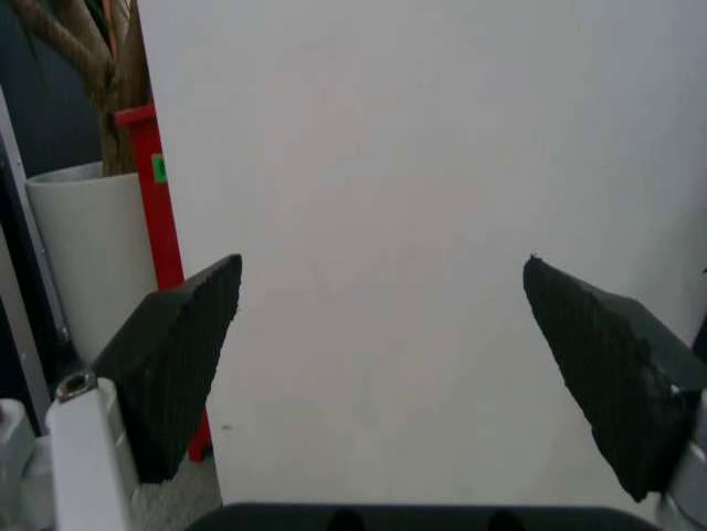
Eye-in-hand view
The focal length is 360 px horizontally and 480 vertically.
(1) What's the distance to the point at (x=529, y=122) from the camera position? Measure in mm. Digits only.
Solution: 421
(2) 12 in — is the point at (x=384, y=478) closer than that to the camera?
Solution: No.
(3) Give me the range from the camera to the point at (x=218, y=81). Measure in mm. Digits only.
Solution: 465
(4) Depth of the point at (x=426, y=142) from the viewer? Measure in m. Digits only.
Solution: 0.443
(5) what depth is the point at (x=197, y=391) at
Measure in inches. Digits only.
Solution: 3.7
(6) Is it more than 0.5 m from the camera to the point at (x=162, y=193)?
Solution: Yes.
